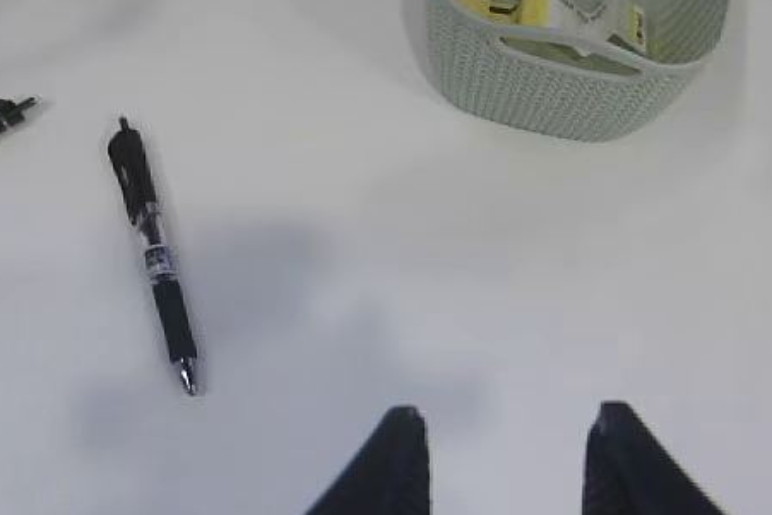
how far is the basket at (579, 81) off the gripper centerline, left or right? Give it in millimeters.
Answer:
About 42 millimeters right.
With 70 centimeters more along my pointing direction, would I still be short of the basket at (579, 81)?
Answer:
nope
